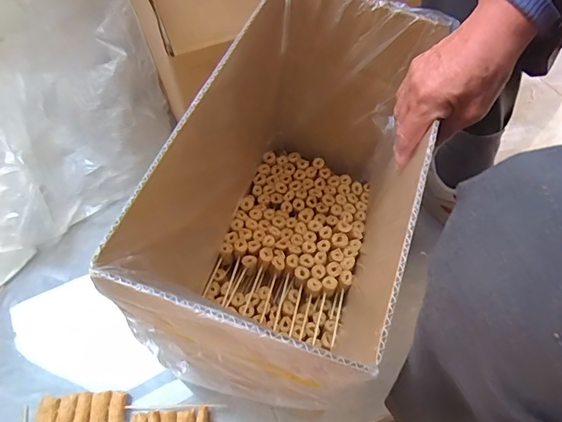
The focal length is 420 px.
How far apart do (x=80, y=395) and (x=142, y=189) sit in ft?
1.157

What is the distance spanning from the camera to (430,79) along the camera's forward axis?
36.0 centimetres

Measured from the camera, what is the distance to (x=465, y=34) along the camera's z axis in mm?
351

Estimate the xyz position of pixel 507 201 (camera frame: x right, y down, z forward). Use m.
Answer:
(0.088, -0.004, 0.161)

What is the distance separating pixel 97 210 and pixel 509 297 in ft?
2.129

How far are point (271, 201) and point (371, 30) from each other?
28.3cm

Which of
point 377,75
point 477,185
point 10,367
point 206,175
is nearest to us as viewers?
point 477,185

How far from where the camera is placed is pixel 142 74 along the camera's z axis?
0.682 metres

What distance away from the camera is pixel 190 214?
41.2 cm

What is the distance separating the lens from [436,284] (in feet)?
0.622

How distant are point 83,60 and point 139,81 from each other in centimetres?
8.5

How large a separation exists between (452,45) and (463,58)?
0.76 inches

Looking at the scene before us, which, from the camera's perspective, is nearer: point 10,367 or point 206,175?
point 206,175

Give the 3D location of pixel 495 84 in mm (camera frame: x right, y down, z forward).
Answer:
(182, -107, 349)

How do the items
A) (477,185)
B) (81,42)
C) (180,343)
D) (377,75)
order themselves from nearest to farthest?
(477,185) → (180,343) → (377,75) → (81,42)

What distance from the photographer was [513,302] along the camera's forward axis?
0.149 metres

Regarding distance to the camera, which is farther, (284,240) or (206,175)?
(284,240)

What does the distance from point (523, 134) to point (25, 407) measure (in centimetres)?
91.9

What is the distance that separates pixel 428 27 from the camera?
447 millimetres

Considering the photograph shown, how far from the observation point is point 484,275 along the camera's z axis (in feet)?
0.525

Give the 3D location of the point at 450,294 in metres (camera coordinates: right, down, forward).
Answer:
(0.072, 0.035, 0.177)

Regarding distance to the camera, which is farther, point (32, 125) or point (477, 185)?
point (32, 125)

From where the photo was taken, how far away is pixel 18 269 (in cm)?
62.9
